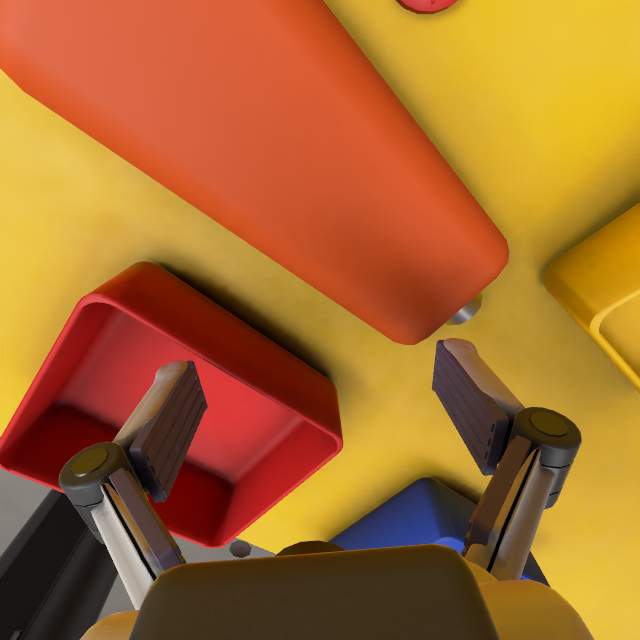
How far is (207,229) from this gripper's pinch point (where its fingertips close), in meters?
0.084

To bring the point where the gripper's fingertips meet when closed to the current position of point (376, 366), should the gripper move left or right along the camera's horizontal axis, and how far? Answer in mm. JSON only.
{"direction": "right", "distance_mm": 35}

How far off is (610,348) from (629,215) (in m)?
0.060

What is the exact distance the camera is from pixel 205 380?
188 mm

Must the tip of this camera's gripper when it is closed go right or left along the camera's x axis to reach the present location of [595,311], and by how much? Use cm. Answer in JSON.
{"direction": "right", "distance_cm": 11.2}

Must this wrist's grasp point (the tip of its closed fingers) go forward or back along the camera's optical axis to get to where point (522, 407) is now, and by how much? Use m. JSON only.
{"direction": "back", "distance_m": 0.041}

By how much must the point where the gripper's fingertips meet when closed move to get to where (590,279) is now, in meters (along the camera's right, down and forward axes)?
(0.117, -0.040, 0.004)

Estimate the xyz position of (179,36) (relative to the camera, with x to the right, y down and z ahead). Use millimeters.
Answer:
(-31, -63, 71)

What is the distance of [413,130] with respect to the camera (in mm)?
96

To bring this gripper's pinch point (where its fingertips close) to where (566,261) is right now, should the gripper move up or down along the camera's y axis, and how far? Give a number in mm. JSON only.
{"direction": "up", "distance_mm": 50}

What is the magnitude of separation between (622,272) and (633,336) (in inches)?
3.17

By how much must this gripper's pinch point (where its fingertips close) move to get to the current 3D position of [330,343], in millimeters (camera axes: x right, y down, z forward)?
(7, -9, 48)

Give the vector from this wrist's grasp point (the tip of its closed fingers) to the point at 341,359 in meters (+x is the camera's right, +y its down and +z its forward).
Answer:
(0.014, 0.001, 0.054)

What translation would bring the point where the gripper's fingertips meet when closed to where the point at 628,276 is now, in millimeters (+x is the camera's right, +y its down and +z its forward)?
(122, -39, -8)

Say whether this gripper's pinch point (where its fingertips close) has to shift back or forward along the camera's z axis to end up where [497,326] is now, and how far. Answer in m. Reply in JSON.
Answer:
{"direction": "forward", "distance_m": 0.047}

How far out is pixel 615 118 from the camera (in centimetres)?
13.6

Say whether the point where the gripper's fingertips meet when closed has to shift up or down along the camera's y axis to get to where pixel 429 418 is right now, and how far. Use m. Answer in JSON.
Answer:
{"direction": "down", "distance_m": 0.043}

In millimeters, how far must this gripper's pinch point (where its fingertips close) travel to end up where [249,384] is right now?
30

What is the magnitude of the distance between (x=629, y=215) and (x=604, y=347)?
0.195ft

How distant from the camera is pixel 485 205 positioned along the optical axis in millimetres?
151
